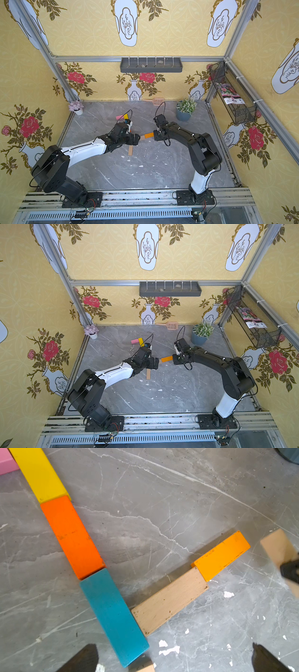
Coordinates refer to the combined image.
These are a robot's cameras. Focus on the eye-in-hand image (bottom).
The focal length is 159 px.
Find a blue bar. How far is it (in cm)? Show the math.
Position in the image: (114, 618)
Endpoints: (92, 574), (137, 657)
Size in the image = sqrt((137 - 92)^2 + (657 - 574)^2) = 94 px
Real size: about 9.0 cm
Depth = focal length * real size / size in the image = 159 * 9.0 / 94 = 15.2 cm
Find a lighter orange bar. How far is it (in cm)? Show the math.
Position in the image: (220, 555)
Endpoints: (214, 547), (229, 564)
Size in the image = sqrt((229 - 214)^2 + (564 - 547)^2) = 23 px
Real size: about 2.8 cm
Depth = focal length * real size / size in the image = 159 * 2.8 / 23 = 19.4 cm
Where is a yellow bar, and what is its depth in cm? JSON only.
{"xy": [35, 466], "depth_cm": 17.9}
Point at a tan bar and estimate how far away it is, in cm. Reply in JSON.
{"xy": [169, 600], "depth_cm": 17.7}
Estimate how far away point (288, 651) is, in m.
0.209
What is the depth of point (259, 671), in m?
0.086
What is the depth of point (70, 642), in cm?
15.6
